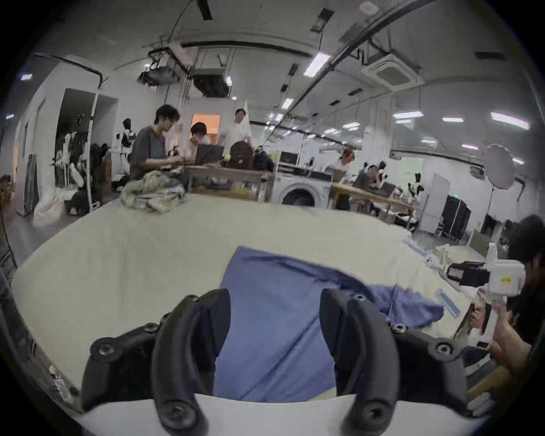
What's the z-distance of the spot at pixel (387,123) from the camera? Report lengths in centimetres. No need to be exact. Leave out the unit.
501

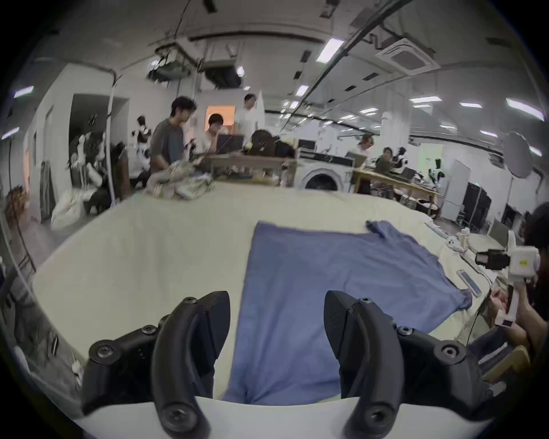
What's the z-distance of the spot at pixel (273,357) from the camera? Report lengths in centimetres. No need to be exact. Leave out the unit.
19

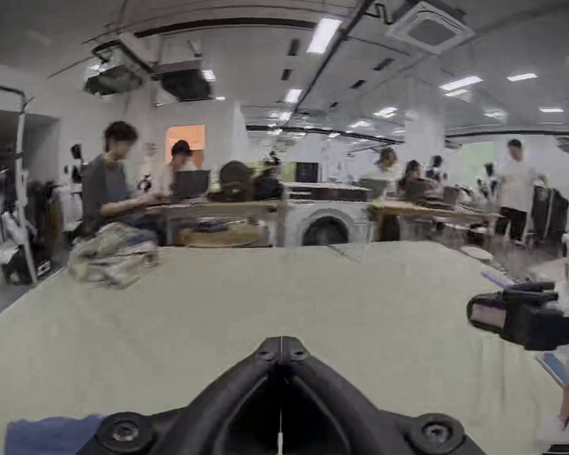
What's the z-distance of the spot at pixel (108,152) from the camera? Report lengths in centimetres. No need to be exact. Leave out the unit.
122

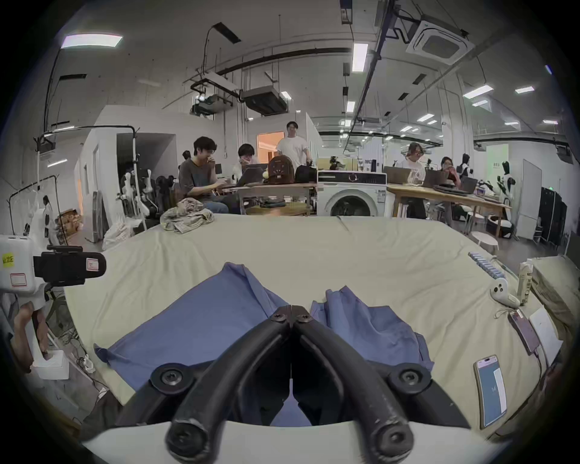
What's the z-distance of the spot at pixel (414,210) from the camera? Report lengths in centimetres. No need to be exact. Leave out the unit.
171

